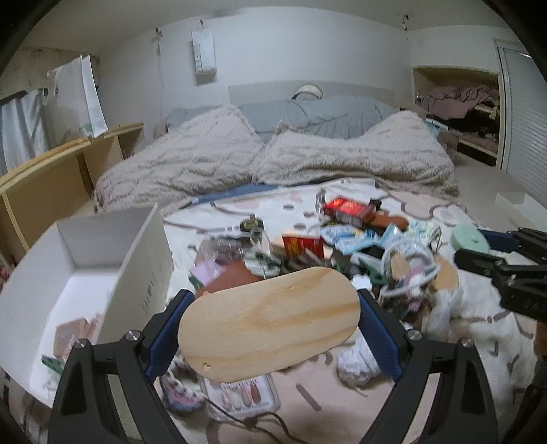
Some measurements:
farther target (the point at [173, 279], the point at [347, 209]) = The point at [347, 209]
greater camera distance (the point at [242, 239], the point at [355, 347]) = The point at [242, 239]
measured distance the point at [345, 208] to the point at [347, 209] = 0.5 centimetres
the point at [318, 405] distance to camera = 14.8 centimetres
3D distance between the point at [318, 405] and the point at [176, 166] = 65.8 centimetres
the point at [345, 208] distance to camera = 36.8 centimetres
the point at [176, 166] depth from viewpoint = 57.5 centimetres
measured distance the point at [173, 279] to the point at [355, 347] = 28.5 centimetres
